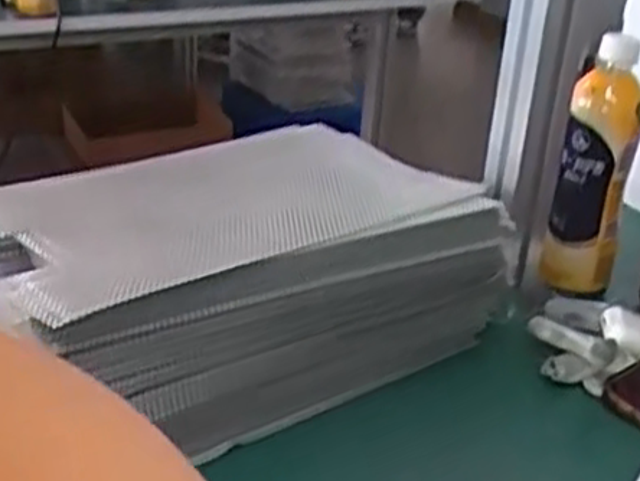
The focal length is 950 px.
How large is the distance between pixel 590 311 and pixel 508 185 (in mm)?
135

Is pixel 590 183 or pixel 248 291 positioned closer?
pixel 248 291

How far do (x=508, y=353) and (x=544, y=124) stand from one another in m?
0.179

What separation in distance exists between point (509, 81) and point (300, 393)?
0.290 meters

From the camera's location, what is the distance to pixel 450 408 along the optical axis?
0.741 meters

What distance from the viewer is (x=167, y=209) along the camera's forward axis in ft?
2.393

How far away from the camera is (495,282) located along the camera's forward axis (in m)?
0.716

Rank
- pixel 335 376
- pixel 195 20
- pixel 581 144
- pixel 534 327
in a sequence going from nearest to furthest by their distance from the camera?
pixel 335 376 < pixel 534 327 < pixel 581 144 < pixel 195 20

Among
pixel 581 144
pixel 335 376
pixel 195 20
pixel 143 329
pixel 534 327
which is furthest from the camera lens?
pixel 195 20

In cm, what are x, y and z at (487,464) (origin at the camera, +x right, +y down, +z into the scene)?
(13.1, 17.6, 74.3)

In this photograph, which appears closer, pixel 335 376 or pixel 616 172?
pixel 335 376

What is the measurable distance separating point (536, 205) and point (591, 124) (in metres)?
0.093

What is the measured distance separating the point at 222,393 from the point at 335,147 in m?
0.276

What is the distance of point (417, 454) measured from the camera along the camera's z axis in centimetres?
74.2

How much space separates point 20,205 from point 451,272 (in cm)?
32.8

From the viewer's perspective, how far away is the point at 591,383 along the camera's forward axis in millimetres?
718

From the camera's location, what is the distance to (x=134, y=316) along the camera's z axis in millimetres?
543

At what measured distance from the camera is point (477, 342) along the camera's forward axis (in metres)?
0.772

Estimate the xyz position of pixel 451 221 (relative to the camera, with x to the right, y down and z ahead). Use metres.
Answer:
(0.093, -0.014, 0.672)

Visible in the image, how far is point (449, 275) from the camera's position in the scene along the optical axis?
68.1 centimetres

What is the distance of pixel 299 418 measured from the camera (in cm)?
65.4

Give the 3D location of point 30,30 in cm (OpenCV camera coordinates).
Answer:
(-48.4, -35.1, 158.4)

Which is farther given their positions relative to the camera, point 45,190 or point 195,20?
point 195,20
